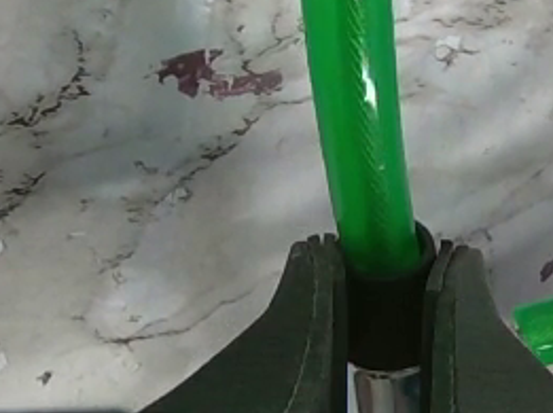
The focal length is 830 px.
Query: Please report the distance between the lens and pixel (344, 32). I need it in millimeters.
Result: 113
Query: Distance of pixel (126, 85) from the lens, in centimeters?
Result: 15.0
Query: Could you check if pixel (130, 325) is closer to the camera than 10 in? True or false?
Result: True
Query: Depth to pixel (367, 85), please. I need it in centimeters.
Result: 11.7
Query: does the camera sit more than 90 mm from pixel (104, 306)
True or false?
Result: True
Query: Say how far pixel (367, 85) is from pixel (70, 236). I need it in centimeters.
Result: 7.1
